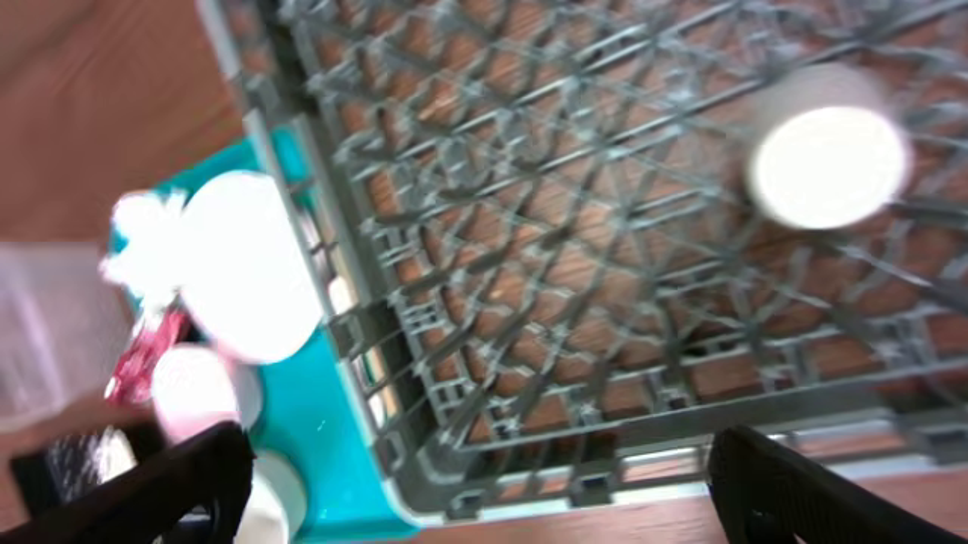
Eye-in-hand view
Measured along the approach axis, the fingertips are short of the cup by 0.140 m.
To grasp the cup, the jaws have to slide right.
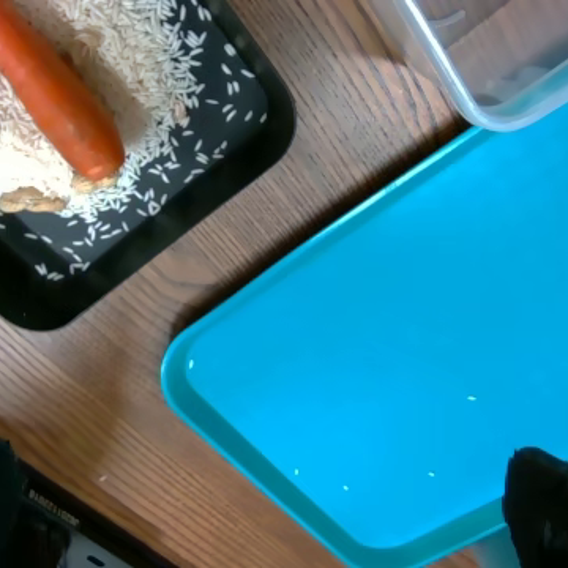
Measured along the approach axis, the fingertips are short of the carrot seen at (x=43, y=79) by 0.169 m.
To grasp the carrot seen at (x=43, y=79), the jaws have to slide left.
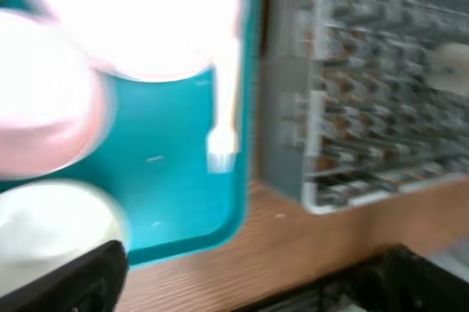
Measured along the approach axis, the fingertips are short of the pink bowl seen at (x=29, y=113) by 0.163 m.
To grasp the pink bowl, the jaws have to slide left.
